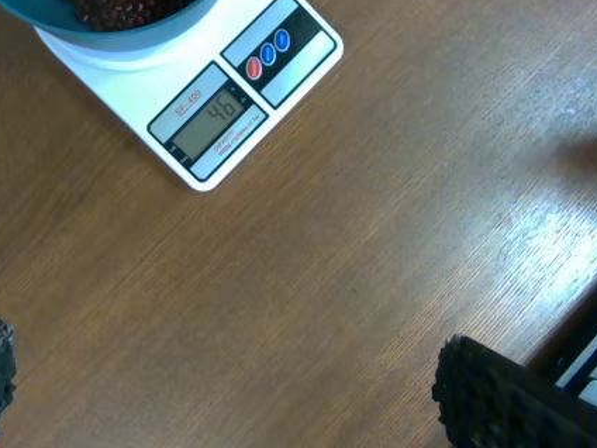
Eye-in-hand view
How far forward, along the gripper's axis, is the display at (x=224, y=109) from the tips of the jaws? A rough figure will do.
That'd be 24 cm.
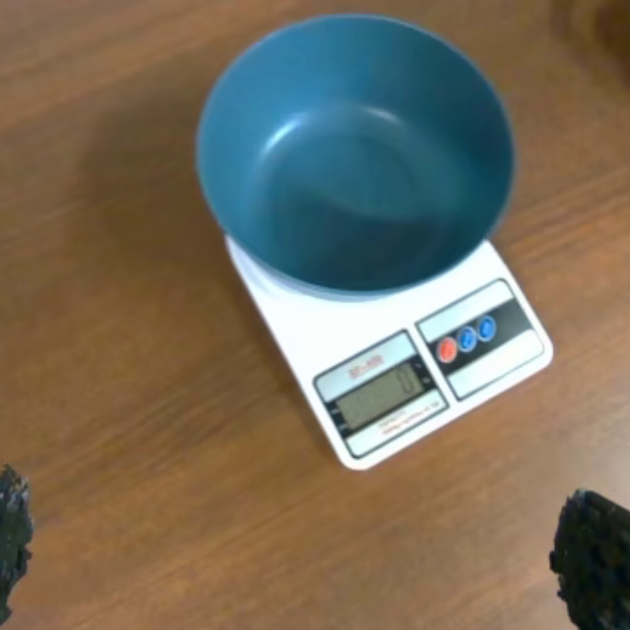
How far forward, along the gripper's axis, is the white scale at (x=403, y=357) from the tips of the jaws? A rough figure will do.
That'd be 23 cm.
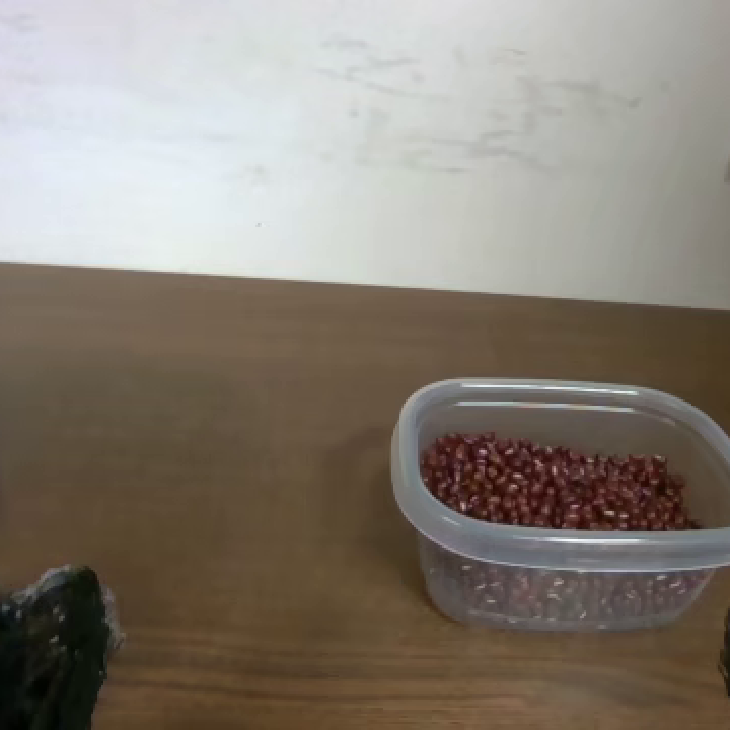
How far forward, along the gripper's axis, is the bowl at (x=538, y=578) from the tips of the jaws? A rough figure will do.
That'd be 14 cm.
